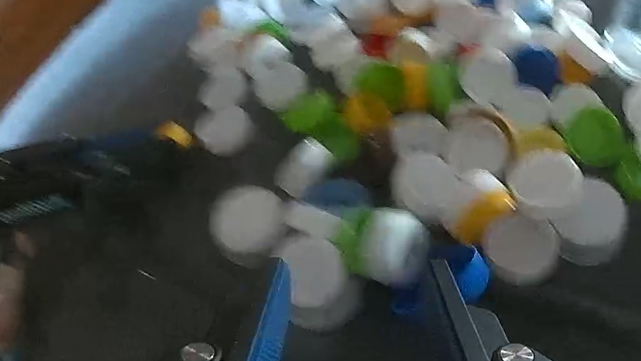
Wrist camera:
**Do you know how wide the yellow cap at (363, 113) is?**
Best guess: 24 millimetres.

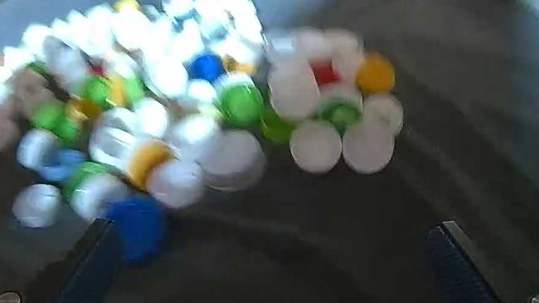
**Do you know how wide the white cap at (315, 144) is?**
Best guess: 30 millimetres.

